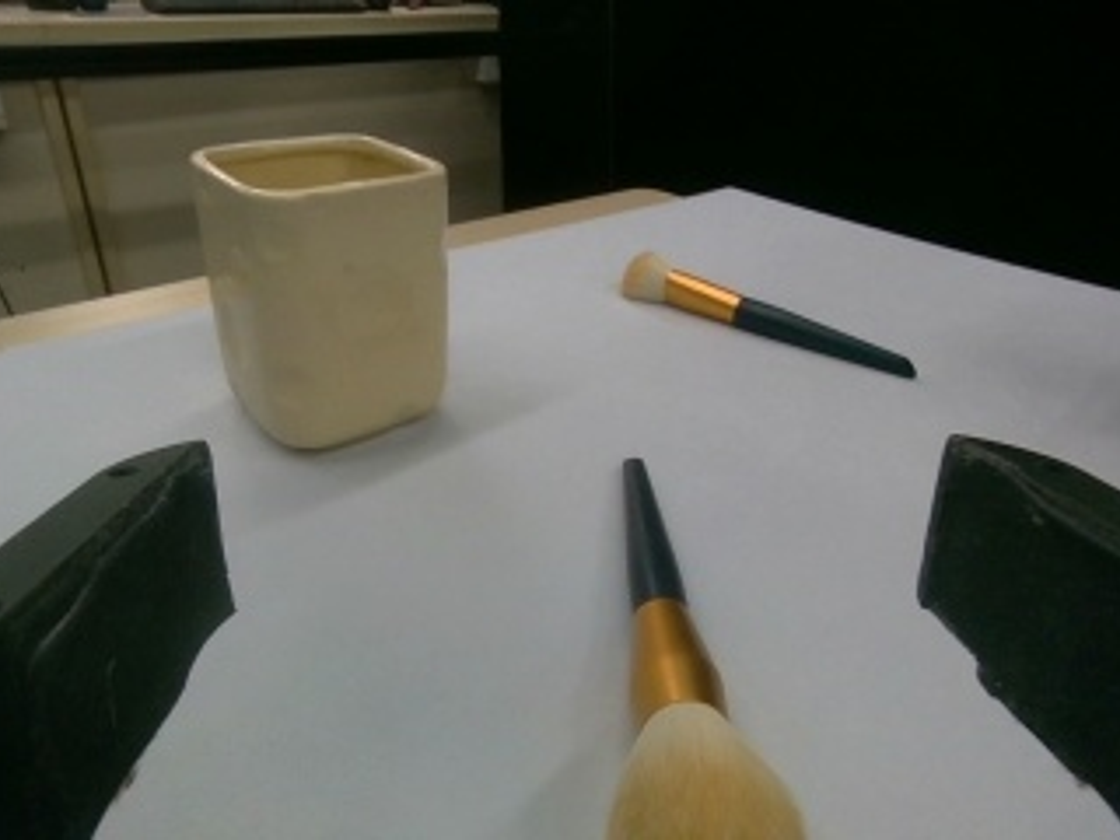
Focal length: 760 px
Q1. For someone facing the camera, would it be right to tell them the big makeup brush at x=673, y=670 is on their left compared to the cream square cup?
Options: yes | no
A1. yes

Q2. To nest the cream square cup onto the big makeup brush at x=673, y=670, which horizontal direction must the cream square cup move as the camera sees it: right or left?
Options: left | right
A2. right

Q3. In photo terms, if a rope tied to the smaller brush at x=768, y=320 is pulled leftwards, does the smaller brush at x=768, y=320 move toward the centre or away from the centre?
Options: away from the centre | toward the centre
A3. toward the centre

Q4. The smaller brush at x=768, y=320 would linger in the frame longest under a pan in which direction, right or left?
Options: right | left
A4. right

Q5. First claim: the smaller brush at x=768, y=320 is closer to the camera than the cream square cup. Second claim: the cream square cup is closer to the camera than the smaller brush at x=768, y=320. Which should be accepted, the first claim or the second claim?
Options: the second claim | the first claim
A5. the second claim

